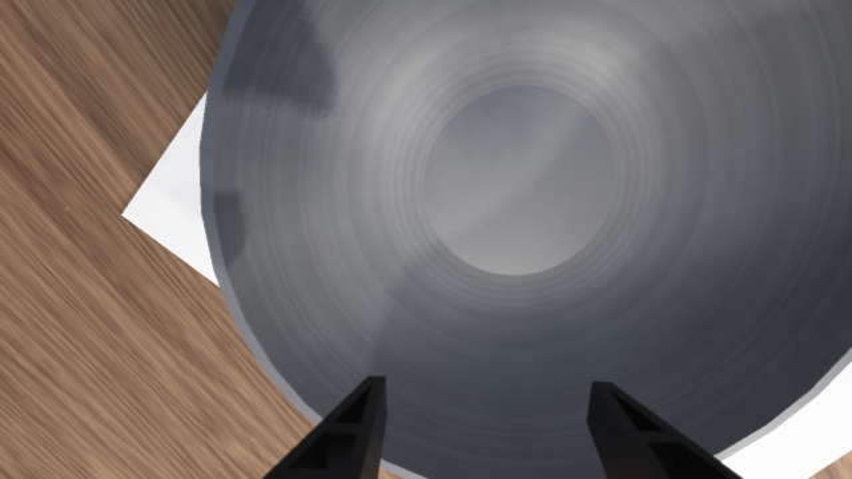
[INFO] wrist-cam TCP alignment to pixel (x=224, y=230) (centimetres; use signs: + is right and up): [-6.2, 3.1]
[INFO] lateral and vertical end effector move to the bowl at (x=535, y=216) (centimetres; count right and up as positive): [2.3, 2.1]
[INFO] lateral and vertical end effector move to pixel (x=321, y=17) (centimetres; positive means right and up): [-4.0, 7.9]
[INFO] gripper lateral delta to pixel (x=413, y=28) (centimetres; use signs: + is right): -1.9
